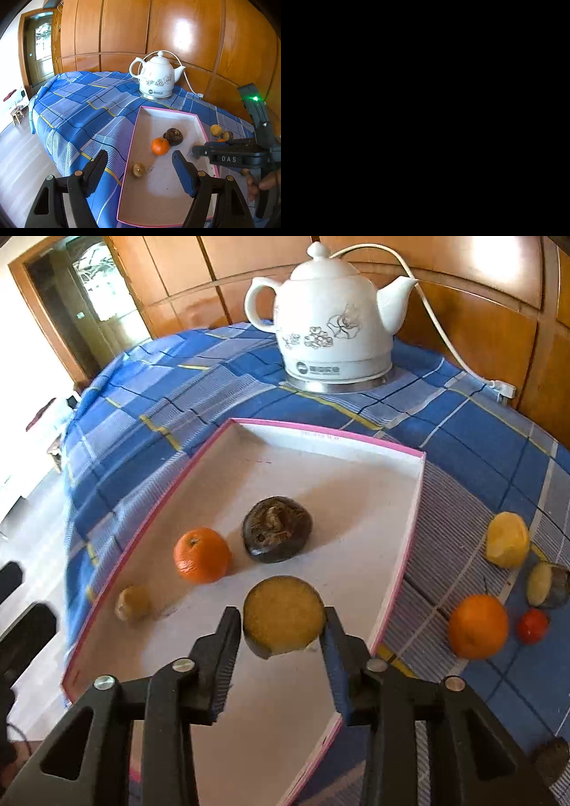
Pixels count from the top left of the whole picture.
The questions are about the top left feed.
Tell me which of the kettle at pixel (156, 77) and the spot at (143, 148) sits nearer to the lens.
spot at (143, 148)

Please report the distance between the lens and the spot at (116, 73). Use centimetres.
67.8

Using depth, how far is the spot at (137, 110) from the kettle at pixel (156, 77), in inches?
5.9

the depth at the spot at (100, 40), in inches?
23.1

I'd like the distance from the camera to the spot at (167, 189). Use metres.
0.171

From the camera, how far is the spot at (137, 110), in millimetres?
354

